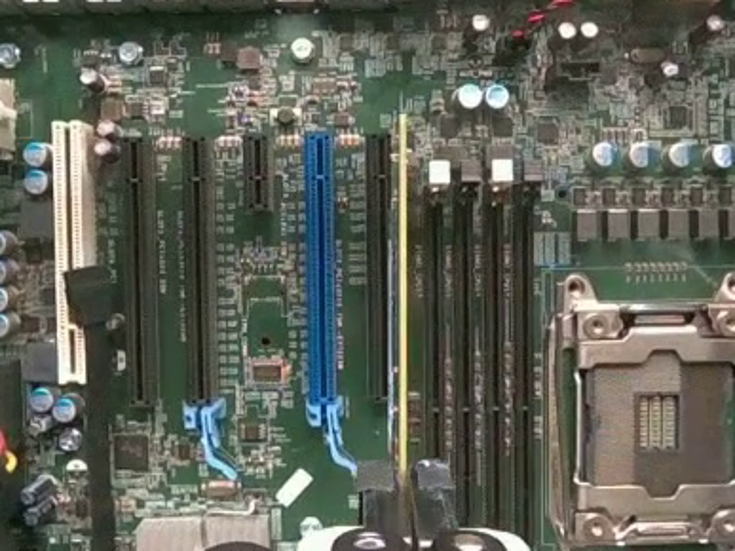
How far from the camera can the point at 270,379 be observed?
10.25 inches

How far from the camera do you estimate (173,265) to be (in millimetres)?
258

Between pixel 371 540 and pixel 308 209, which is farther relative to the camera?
pixel 308 209

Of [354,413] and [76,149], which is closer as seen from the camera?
[76,149]

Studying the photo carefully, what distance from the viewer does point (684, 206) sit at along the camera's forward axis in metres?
0.26

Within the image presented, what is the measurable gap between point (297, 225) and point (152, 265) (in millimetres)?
51

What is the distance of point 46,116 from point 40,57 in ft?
0.07

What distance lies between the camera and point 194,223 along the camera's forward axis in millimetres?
248

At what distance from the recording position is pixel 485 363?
0.26 m

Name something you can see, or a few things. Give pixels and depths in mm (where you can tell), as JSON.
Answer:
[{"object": "ram", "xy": [405, 303]}, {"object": "motherboard", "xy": [245, 322], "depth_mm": 260}, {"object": "empty processor socket", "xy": [659, 417], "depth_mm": 264}]

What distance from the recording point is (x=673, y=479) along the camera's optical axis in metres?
0.26

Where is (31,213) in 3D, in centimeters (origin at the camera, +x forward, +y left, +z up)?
(25.0, 11.4, 2.1)

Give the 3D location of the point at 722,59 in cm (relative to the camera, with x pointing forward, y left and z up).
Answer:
(26.0, -12.4, 7.6)

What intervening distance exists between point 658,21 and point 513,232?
3.47 inches

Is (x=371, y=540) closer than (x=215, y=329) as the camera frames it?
Yes

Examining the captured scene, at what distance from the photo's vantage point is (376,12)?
255 mm

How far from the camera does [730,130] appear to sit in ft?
0.86

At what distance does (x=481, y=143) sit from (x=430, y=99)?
0.02m
